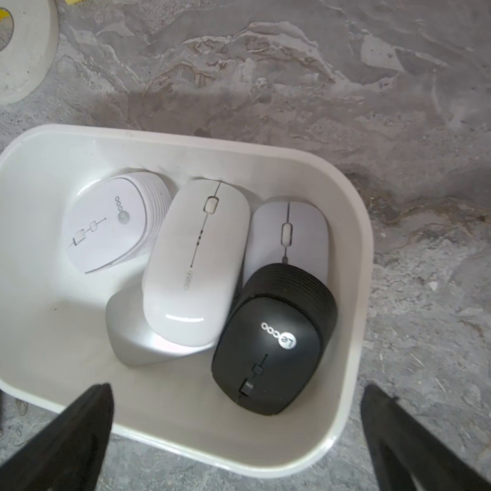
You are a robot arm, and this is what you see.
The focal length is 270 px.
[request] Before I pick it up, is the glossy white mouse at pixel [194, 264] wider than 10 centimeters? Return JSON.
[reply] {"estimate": false}
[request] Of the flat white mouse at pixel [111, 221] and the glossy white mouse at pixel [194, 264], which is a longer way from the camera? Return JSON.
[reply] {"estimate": "flat white mouse"}
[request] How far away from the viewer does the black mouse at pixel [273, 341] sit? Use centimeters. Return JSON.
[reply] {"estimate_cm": 15.5}
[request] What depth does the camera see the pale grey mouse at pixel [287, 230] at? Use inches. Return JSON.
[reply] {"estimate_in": 7.6}
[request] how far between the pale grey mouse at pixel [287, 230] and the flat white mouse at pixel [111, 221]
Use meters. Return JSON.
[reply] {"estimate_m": 0.132}
